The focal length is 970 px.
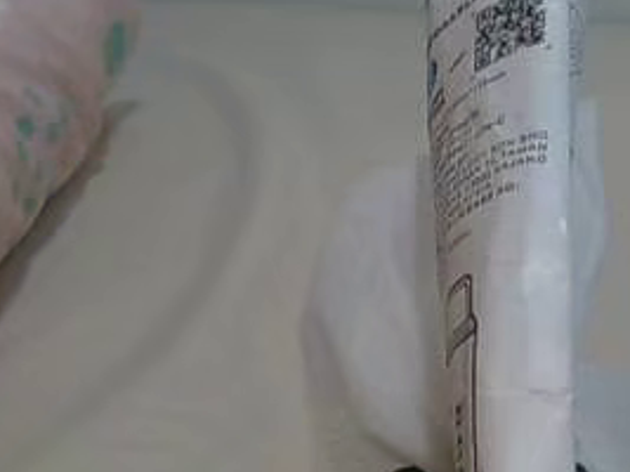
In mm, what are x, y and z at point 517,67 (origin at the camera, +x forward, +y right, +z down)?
(96, 20, -16)

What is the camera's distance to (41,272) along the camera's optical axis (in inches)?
20.59

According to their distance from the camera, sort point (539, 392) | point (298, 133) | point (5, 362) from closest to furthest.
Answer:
point (539, 392)
point (5, 362)
point (298, 133)

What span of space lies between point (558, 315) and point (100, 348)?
1.288 ft

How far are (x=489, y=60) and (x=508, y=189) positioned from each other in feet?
0.055

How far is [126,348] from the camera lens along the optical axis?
45.1 cm

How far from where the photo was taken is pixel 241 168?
2.014 feet

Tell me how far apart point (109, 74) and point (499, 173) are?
1.931 ft

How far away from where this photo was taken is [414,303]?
11.8cm

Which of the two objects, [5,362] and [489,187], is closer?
[489,187]

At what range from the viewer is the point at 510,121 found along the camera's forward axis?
3.68 inches

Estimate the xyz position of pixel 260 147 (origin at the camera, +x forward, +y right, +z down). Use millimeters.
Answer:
(642, -33, -55)

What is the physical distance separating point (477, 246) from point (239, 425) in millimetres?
316

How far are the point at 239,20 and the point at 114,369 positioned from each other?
1.738 ft

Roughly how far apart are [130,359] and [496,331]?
37.7 centimetres

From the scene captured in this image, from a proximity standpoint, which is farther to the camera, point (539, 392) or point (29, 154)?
point (29, 154)

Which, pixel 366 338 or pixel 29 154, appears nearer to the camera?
pixel 366 338

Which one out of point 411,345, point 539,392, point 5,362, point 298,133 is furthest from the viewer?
point 298,133

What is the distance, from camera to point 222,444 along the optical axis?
0.383 m

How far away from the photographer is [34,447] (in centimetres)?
39.4

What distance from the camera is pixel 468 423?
0.257ft

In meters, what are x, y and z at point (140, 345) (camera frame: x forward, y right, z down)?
(0.452, -0.079, 0.051)

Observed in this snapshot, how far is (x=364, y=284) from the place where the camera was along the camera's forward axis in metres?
0.127
